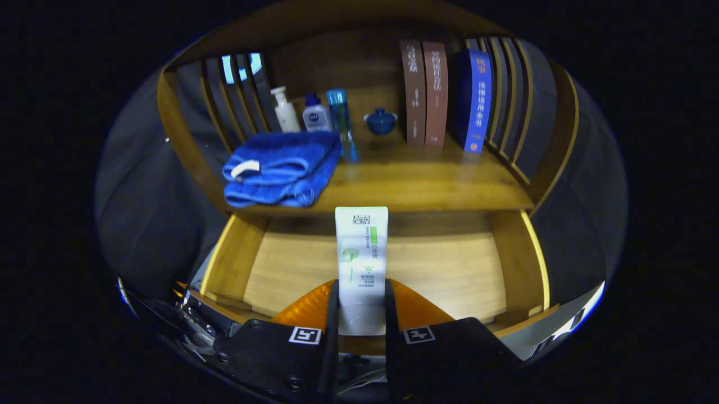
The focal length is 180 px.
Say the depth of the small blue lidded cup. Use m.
0.342
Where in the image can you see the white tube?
x=361, y=264
